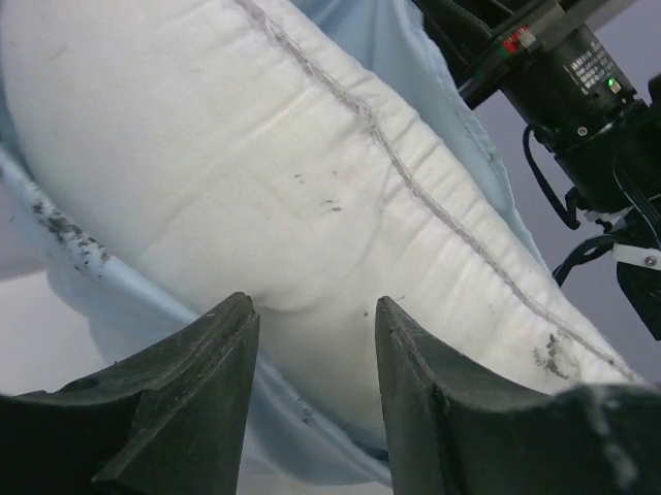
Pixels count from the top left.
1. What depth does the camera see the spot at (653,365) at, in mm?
Approx. 609 mm
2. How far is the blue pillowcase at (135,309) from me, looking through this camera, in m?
Approx. 0.154 m
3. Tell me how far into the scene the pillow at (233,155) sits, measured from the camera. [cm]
Approx. 15.5 cm
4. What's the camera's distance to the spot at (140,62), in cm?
Approx. 15.6 cm
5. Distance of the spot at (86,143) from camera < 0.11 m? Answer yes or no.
No
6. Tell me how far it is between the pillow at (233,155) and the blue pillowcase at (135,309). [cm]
Approx. 6.4 cm
